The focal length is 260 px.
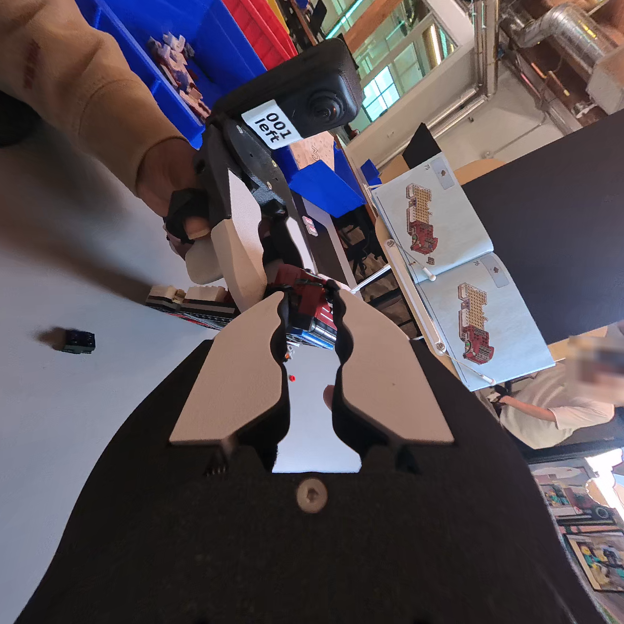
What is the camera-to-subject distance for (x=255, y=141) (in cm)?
20.3

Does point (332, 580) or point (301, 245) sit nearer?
point (332, 580)

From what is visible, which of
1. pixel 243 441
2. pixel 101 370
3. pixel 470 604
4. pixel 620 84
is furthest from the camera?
pixel 620 84

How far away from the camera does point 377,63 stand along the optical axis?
480.9 centimetres

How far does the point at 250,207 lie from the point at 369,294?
3.208 meters

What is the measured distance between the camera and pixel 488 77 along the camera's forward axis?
3797mm

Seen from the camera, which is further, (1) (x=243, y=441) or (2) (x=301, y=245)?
(2) (x=301, y=245)

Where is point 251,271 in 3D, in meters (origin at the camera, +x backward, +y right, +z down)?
(-0.142, -0.033, -0.022)

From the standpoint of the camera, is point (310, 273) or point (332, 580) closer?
point (332, 580)

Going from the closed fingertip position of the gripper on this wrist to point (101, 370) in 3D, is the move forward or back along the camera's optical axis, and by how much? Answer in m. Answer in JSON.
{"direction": "forward", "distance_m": 0.045}

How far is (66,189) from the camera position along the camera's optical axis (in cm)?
22.3

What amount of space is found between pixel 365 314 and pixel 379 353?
0.077ft

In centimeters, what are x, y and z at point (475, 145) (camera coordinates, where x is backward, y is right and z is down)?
(-423.1, 265.0, -269.2)

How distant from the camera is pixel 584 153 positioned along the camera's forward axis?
39.8cm

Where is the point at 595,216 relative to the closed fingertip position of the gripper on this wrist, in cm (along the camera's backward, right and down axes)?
(-24.1, 41.7, -13.2)

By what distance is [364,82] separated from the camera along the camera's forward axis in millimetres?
4736

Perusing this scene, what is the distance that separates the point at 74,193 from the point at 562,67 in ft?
17.456

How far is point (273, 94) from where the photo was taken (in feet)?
0.565

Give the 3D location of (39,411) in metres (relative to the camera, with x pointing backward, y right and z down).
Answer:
(-0.157, -0.163, 0.060)

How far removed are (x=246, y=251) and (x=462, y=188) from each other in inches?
16.83

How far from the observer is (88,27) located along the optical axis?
186 millimetres

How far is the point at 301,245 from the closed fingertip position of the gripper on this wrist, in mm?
82

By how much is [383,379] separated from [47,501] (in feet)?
0.655

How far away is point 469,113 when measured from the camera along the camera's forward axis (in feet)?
14.043

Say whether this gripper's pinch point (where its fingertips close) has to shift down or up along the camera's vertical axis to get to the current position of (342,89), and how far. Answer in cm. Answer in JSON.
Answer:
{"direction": "up", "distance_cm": 13.1}

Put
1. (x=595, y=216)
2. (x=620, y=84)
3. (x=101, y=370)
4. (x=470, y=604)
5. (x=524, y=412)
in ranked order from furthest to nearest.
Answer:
1. (x=620, y=84)
2. (x=524, y=412)
3. (x=595, y=216)
4. (x=101, y=370)
5. (x=470, y=604)

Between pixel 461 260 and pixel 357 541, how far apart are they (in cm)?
45.4
